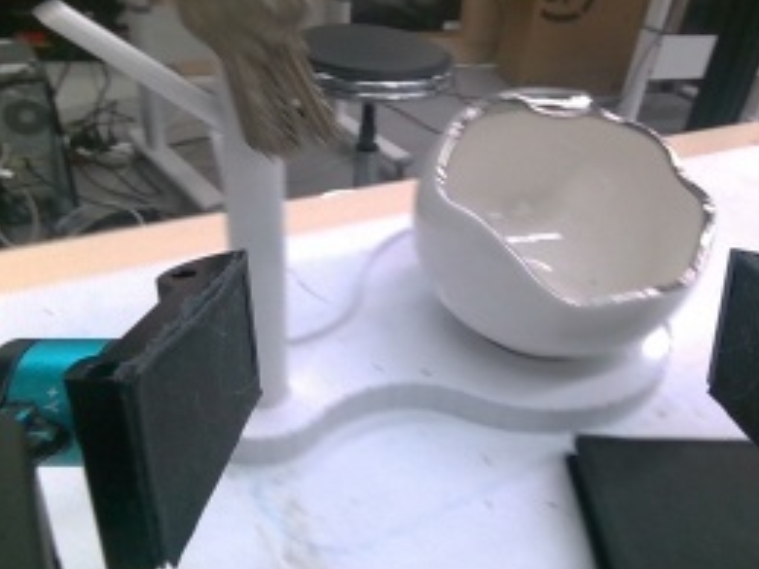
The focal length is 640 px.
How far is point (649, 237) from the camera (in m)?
0.31
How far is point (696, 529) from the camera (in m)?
0.23
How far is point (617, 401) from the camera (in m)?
0.29
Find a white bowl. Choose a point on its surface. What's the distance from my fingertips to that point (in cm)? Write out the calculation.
Where the fingertips would meet: pixel (483, 325), depth ≈ 11.4 cm
White bowl: pixel (564, 217), depth ≈ 34.5 cm
Ahead = object depth - fingertip depth = 34.5 - 11.4 = 23.1 cm
Right of the fingertips ≈ 6.4 cm
Down from the fingertips ≈ -4.3 cm
Total distance = √(ahead² + right² + down²) = √(23.1² + 6.4² + (-4.3)²) = 24.4 cm
